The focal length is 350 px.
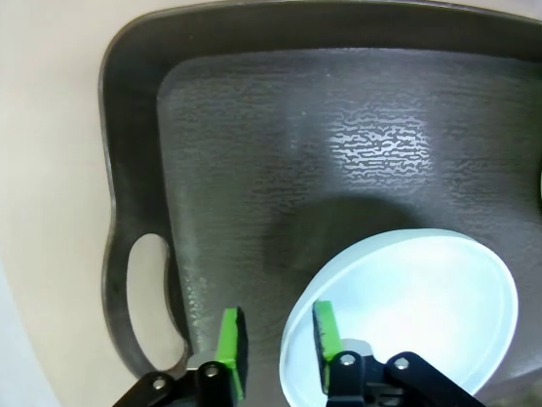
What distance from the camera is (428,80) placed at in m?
0.16

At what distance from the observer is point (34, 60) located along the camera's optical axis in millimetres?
143

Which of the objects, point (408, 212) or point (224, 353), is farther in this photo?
point (408, 212)

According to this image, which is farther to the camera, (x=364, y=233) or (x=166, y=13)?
(x=364, y=233)

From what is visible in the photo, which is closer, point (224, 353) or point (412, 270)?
point (224, 353)

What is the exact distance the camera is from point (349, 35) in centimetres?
15.0

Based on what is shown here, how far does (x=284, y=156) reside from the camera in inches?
6.66

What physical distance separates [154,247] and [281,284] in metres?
0.07

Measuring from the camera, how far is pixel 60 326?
186 millimetres

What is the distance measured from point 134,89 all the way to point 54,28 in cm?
6.1

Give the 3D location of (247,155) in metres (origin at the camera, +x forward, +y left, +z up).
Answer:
(0.168, 0.011, 0.023)

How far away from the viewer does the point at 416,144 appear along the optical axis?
0.17 meters

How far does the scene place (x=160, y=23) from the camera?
0.13 meters

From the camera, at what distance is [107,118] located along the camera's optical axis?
5.36 inches

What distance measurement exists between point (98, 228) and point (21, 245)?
0.178 feet

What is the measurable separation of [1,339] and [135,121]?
0.631 feet

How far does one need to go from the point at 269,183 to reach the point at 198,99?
5.3 cm

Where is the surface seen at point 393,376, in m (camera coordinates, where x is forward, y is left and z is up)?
(0.090, -0.036, -0.050)

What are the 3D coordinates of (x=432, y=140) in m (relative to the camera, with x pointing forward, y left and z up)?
(0.171, -0.085, 0.033)

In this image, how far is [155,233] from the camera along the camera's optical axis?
0.555 feet

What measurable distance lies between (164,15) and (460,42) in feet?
0.48
